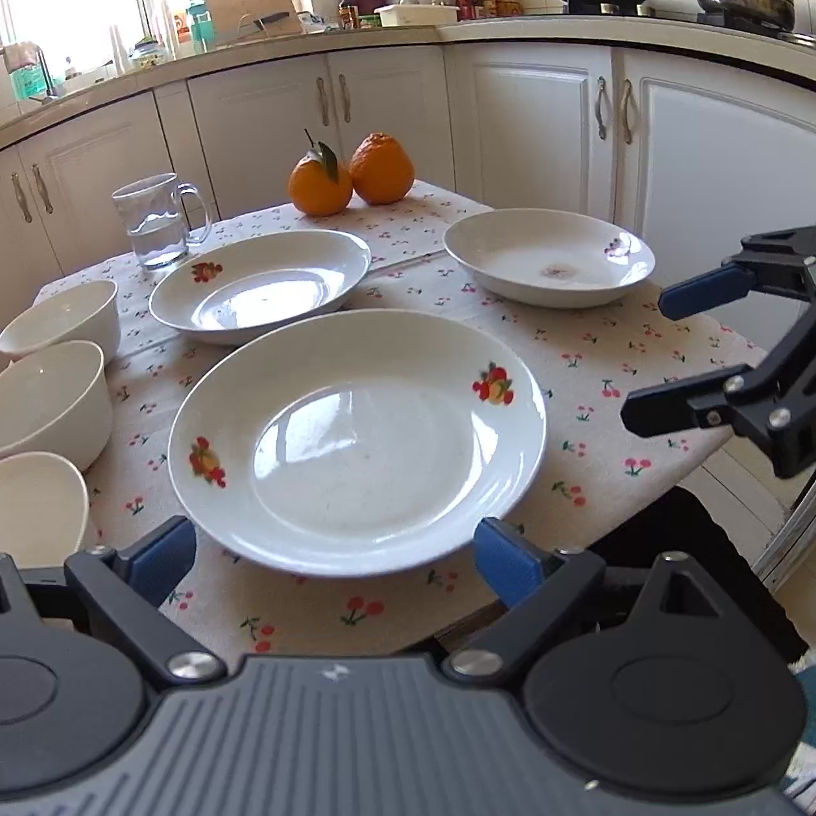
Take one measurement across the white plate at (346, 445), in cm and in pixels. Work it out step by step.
True size: about 17.0 cm
Edges: (170, 477), (544, 411)
Size in the image = sqrt((544 - 170)^2 + (477 - 411)^2) = 380 px
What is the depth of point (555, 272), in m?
0.363
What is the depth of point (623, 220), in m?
0.875
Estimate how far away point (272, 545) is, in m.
0.187
